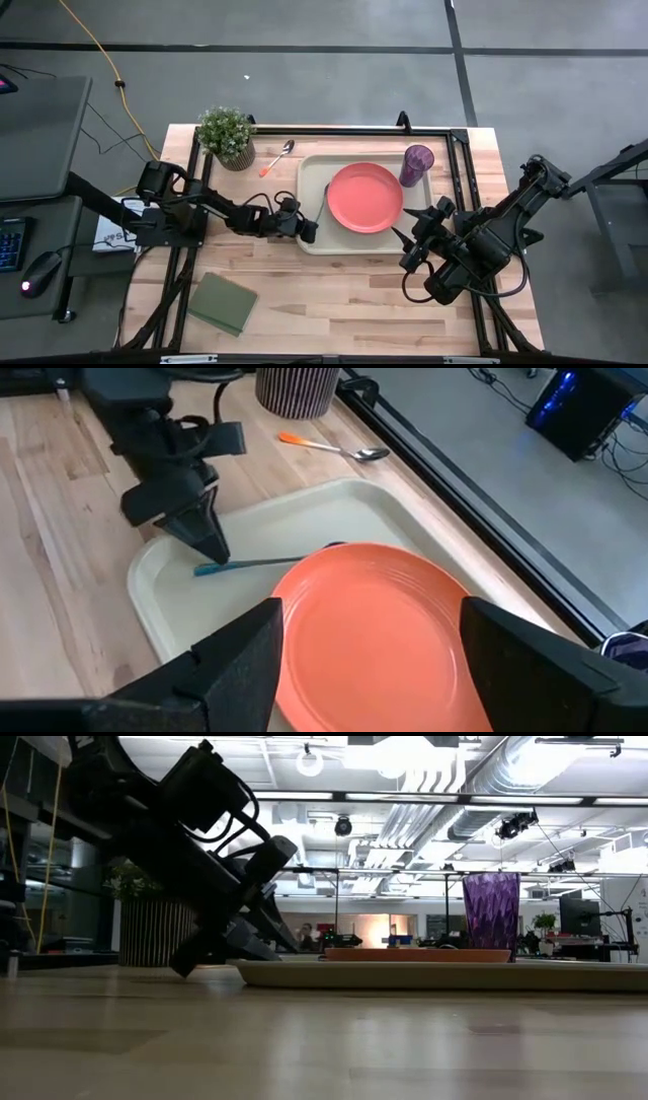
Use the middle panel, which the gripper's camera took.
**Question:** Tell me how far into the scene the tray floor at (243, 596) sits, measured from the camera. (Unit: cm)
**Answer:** 45.4 cm

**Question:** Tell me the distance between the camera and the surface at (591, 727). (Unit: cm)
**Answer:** 5.8 cm

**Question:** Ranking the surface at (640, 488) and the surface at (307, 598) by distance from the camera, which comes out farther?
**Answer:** the surface at (640, 488)

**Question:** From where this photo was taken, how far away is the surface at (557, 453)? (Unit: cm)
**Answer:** 300.2 cm

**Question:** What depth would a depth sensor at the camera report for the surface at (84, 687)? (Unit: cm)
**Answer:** 36.3 cm

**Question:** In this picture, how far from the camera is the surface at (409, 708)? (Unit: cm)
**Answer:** 41.0 cm

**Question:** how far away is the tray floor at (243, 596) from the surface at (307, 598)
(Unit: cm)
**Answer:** 7.1 cm

